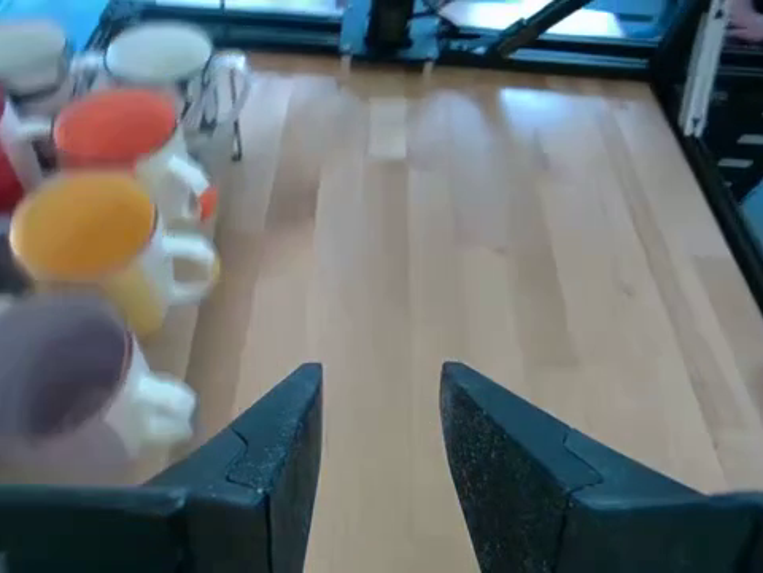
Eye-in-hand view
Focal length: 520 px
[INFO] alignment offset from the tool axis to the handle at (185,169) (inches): left 4.5; up 0.5
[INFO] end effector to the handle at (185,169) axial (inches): 10.5
